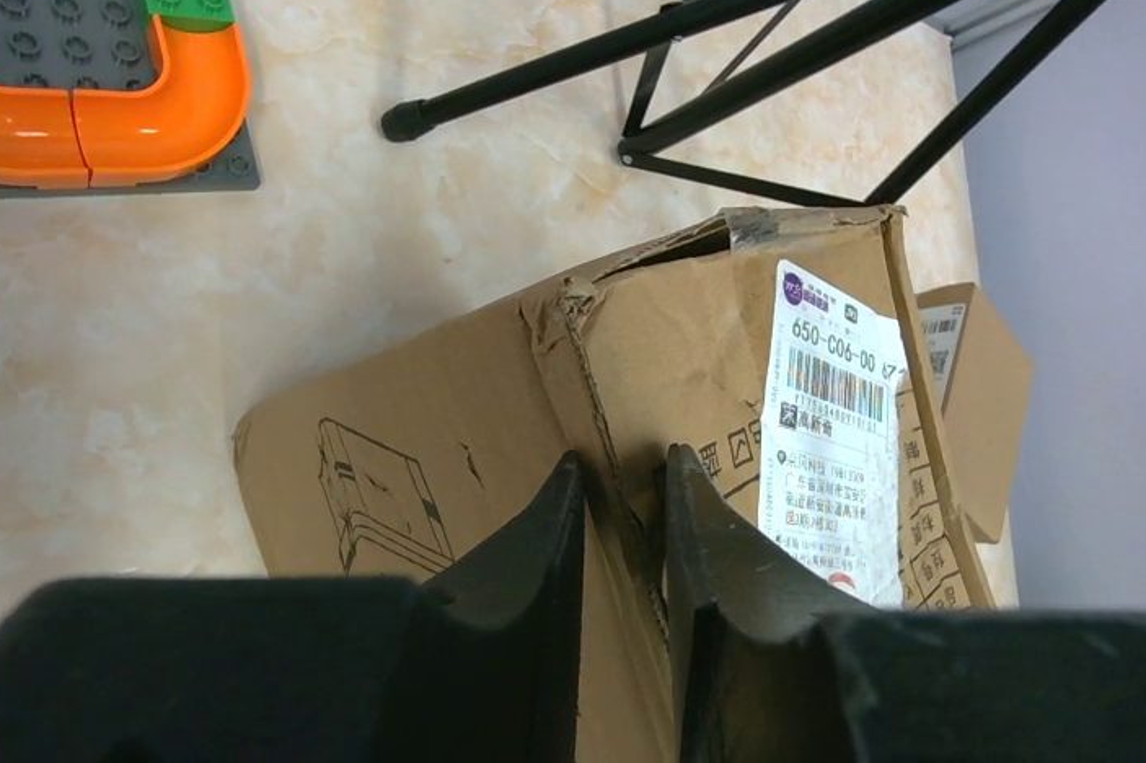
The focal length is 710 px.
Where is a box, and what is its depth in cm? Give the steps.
Location: (980, 364)
Endpoints: (965, 284), (1008, 503)
Span in pixels = sqrt((1008 - 965)^2 + (503 - 284)^2) = 223 px
Physical span ≈ 18.0 cm
Depth = focal length * physical span / span in pixels = 710 * 18.0 / 223 = 57.3 cm
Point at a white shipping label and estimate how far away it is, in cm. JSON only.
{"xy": [835, 370], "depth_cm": 19.4}
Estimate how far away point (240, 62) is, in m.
0.30
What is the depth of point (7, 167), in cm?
25.0
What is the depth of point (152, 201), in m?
0.30
